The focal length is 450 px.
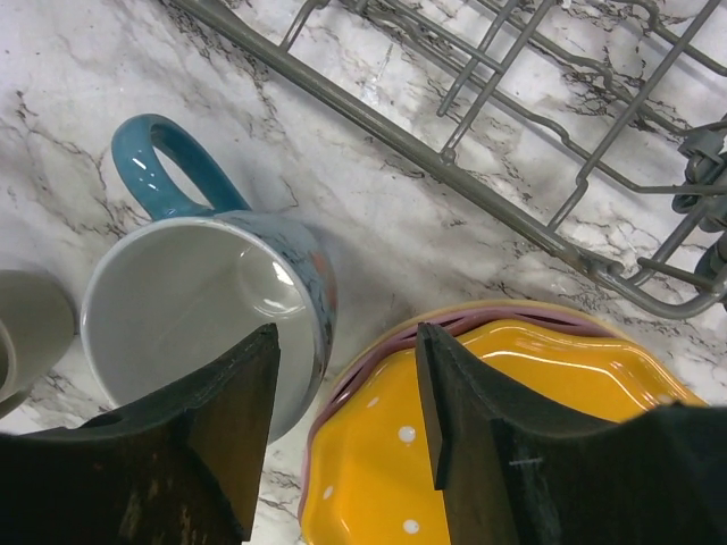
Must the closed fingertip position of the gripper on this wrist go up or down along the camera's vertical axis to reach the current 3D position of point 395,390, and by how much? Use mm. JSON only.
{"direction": "down", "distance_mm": 33}

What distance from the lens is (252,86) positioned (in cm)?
22.1

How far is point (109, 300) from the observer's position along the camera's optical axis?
147mm

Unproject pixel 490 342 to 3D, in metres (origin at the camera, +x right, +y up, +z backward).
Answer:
(0.051, -0.028, -0.185)

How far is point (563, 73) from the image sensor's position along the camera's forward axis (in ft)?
0.68

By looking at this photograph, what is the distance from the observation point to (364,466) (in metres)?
0.22

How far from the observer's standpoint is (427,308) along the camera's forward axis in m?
0.24

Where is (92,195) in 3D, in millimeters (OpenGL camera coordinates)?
(-151, 44, -242)

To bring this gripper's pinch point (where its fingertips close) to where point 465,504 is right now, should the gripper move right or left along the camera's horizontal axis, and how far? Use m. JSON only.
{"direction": "right", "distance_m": 0.025}

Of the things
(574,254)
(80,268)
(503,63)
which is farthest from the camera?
(80,268)

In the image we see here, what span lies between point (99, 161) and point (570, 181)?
0.25 meters

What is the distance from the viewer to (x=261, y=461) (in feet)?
0.40

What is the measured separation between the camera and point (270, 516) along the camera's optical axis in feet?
0.93

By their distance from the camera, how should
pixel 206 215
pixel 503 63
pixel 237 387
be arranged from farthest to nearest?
pixel 503 63 → pixel 206 215 → pixel 237 387

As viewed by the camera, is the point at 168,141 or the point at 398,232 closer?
the point at 168,141

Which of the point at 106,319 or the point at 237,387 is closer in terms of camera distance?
the point at 237,387

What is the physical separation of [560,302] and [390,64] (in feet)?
0.49

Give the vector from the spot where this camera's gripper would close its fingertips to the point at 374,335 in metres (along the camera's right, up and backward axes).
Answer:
(0.010, -0.014, -0.098)

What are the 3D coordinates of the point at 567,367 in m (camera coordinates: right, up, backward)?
(0.086, -0.039, -0.190)

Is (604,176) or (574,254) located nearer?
(574,254)

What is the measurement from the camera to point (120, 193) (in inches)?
9.47

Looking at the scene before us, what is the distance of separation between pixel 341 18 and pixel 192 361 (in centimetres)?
17.1

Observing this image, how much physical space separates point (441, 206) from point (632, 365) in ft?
0.36

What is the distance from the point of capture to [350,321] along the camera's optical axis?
0.25 metres

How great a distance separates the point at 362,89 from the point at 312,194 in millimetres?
58

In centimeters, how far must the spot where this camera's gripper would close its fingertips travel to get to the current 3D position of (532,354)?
8.6

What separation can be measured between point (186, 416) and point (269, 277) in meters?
0.17
